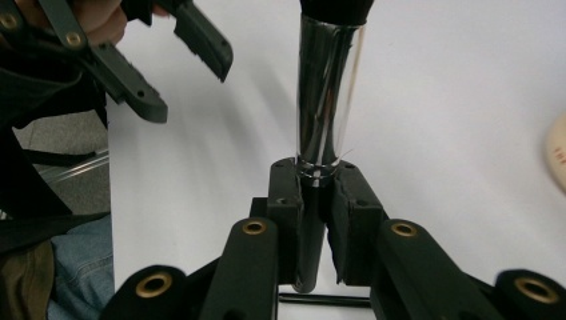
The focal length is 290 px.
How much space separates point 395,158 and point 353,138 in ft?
0.12

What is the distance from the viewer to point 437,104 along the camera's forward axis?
24.2 centimetres

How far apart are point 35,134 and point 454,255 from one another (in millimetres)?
1805

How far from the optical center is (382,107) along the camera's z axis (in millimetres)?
251

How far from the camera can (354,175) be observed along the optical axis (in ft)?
0.30

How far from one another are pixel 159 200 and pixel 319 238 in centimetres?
17.4

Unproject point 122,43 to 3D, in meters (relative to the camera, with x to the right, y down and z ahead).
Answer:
(-0.221, -0.161, 0.397)

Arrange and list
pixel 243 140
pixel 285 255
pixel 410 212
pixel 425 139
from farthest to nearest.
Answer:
pixel 243 140 > pixel 425 139 > pixel 410 212 > pixel 285 255

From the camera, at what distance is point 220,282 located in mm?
54

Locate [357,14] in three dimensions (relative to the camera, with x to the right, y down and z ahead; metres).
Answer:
(0.016, -0.031, 0.062)

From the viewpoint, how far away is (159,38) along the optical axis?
38.9 centimetres

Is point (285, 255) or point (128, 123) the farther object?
point (128, 123)

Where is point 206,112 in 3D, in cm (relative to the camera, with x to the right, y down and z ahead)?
(-7.5, -4.7, 28.7)

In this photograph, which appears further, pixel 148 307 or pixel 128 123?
pixel 128 123

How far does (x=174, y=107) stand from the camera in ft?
0.98

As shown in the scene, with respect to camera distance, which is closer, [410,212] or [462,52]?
[410,212]

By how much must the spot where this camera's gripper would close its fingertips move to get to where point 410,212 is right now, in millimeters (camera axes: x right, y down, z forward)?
(76, 29, 79)

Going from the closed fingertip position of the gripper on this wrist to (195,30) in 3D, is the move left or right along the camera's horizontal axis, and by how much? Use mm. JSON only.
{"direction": "left", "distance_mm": 57}

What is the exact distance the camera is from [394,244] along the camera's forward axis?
0.212ft

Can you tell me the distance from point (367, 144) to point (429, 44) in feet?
0.47

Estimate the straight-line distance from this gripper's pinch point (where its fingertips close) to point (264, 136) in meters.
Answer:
0.15

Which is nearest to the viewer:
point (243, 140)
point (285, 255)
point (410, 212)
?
point (285, 255)

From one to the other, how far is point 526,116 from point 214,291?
265 mm

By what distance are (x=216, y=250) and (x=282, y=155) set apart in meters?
0.09

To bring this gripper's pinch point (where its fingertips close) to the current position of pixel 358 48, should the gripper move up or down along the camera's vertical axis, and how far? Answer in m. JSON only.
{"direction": "up", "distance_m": 0.033}

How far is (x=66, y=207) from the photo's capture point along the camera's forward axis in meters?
0.48

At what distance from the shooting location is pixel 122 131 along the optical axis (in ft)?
0.96
